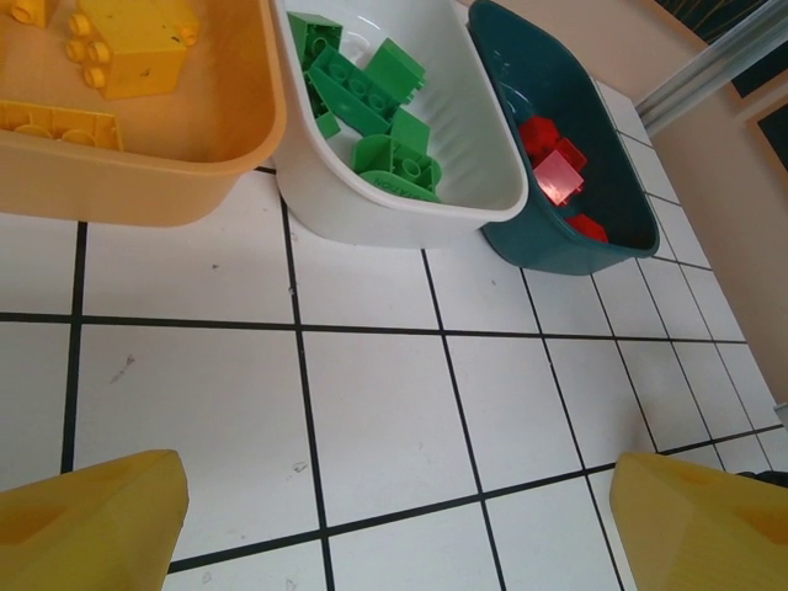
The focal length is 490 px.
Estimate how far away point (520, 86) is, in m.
0.50
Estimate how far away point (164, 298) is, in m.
0.22
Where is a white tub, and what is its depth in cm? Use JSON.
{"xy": [483, 190], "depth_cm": 34.2}
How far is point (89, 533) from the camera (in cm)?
6.6
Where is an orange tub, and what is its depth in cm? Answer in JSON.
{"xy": [192, 138], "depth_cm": 26.3}
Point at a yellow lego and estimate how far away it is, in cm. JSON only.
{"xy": [129, 52], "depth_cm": 22.7}
